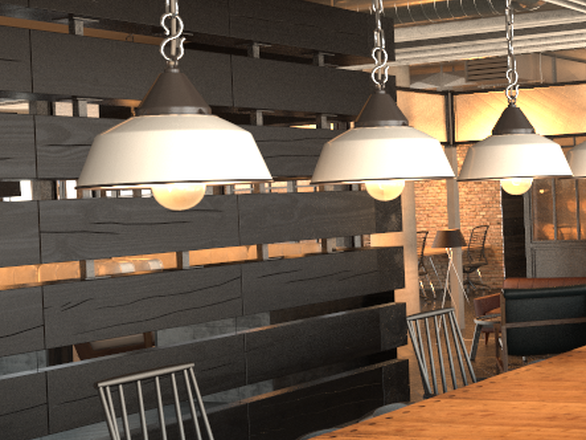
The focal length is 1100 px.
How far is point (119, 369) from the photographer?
19.5ft

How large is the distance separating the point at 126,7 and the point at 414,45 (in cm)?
320

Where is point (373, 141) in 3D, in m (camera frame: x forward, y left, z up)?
(2.76, -0.19, 0.19)

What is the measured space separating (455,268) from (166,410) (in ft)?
23.0

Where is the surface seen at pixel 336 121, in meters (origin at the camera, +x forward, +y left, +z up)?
(7.85, -0.30, 0.67)

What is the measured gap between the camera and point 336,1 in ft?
26.9

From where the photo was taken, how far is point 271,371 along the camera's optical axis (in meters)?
6.72

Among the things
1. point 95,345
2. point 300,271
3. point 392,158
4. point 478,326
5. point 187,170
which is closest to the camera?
point 187,170

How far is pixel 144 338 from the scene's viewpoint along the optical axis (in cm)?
614

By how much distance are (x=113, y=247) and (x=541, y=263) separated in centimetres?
824

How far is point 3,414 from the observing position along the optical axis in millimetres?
5496

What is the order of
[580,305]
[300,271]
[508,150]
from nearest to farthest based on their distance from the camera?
[508,150], [300,271], [580,305]

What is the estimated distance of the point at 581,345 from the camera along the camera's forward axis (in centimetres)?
854

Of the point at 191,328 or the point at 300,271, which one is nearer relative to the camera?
the point at 191,328

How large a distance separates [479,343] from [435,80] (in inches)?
142

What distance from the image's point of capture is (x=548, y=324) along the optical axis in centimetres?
847

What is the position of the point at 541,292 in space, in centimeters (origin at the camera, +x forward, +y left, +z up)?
(840, -184, -57)

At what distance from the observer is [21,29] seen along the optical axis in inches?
221

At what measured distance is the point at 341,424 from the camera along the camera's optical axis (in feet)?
23.8

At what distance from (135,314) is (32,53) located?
52.6 inches

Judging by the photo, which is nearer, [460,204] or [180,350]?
[180,350]

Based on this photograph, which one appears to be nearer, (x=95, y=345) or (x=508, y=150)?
(x=508, y=150)

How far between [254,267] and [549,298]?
2.82 meters
